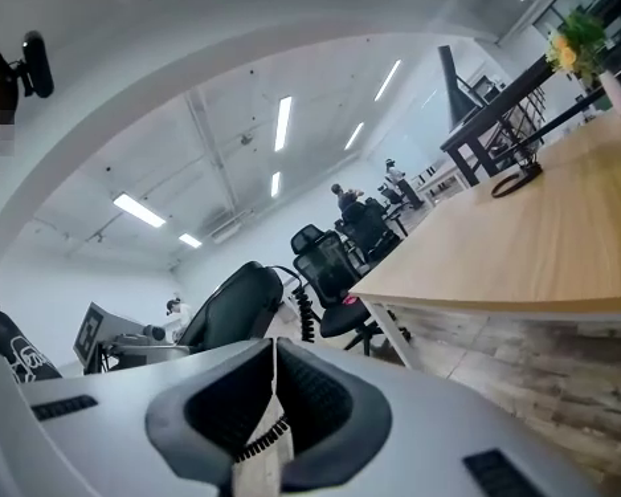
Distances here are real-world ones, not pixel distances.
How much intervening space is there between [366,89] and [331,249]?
4.780m

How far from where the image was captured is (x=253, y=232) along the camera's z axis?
524.2cm

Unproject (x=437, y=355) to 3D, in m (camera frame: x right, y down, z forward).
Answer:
(0.823, 0.676, 1.121)

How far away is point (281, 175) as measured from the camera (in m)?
5.218

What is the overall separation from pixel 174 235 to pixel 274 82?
4002mm

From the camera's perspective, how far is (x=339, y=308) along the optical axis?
5.573 ft

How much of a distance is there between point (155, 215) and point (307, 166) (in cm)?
421.9

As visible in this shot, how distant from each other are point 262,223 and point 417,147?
4.895 meters

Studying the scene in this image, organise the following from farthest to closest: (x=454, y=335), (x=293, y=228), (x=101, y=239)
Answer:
1. (x=293, y=228)
2. (x=101, y=239)
3. (x=454, y=335)

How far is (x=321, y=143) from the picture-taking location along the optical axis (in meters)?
5.316

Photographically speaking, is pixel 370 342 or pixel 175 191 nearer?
pixel 370 342

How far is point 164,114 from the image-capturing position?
181.0 cm

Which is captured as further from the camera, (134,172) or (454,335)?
(134,172)

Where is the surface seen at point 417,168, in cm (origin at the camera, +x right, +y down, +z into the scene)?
(314.6, -223.4, 533.2)

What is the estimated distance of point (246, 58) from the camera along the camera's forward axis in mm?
903

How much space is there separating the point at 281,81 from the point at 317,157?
9.086 ft

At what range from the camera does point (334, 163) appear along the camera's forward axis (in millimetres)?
5743

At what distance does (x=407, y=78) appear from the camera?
413.0cm

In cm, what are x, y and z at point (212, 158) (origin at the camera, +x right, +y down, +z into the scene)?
(-175.9, -166.3, 316.7)

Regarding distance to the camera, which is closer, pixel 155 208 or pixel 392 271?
pixel 392 271

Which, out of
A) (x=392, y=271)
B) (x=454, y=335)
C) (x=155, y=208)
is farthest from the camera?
(x=155, y=208)

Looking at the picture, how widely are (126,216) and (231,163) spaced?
2287mm

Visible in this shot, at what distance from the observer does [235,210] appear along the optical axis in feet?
17.334
